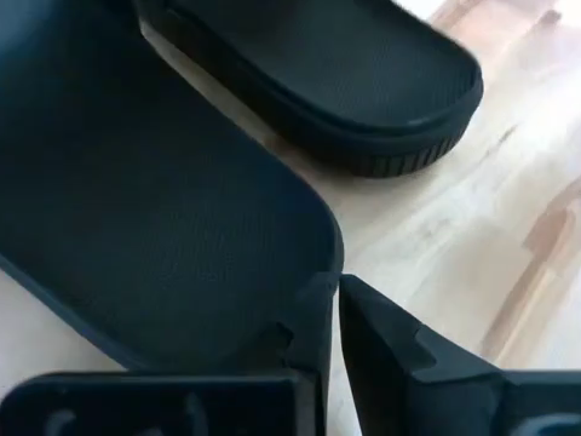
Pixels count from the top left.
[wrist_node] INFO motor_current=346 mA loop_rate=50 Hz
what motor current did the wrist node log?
346 mA

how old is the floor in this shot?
Can't tell the floor's age from a photo.

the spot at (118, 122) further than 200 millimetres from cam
no

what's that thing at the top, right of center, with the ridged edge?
a dark slide sandal

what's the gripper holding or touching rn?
Its fingertips are at the edge of the nearer dark slide and look to be touching it, though a firm grip isn't clear.

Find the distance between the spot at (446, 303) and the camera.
about 145 millimetres

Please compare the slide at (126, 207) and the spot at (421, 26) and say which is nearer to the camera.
the slide at (126, 207)

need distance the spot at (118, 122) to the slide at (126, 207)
about 37 millimetres

